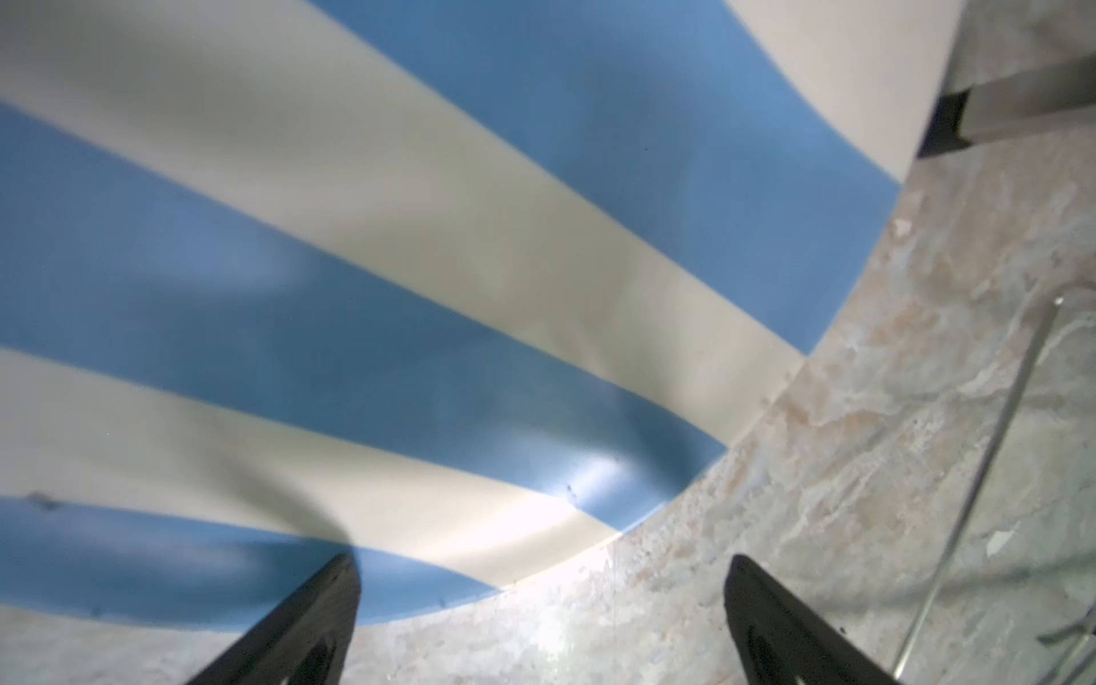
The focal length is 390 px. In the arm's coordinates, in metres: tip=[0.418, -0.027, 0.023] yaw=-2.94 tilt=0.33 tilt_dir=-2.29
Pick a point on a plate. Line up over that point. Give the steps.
Plate: pixel (415, 267)
Where the gripper would land: (522, 529)
Gap right in the picture ≈ -0.023 m
Gap up in the picture ≈ 0.068 m
Picture right, in the arm's axes = (cos(yaw), sin(yaw)) = (cos(-2.94), sin(-2.94)) = (-0.980, -0.200)
Picture up, in the arm's axes = (-sin(yaw), cos(yaw)) = (0.200, -0.980)
Move = gap right × picture right + gap up × picture up = -0.023 × (-0.980, -0.200) + 0.068 × (0.200, -0.980) = (0.036, -0.062) m
New position = tip + move = (0.418, -0.027) + (0.036, -0.062) = (0.454, -0.089) m
Length of the move = √(0.036² + (-0.062)²) = 0.072 m
Already lined up (within 0.02 m)? 0.072 ≥ 0.02, so no
